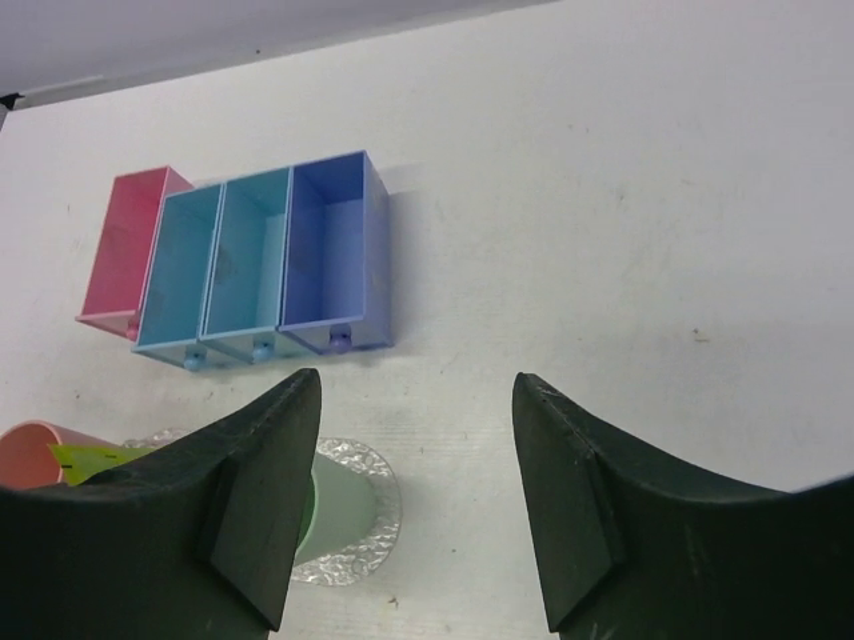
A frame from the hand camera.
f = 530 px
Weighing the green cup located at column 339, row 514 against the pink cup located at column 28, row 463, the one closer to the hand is the green cup.
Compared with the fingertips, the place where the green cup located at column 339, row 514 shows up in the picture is lower.
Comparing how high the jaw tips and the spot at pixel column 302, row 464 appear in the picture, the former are higher.
